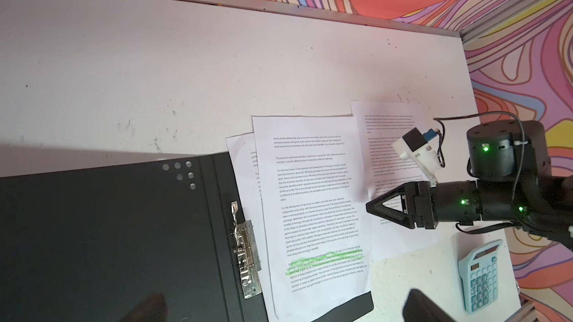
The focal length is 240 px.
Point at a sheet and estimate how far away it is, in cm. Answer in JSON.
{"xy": [313, 194], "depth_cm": 41.7}
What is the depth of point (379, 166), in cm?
48.8
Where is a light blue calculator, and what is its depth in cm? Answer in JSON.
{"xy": [477, 267], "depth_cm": 53.5}
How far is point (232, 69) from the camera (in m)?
0.387
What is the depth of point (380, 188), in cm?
48.3
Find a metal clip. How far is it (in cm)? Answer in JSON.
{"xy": [247, 249], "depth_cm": 35.2}
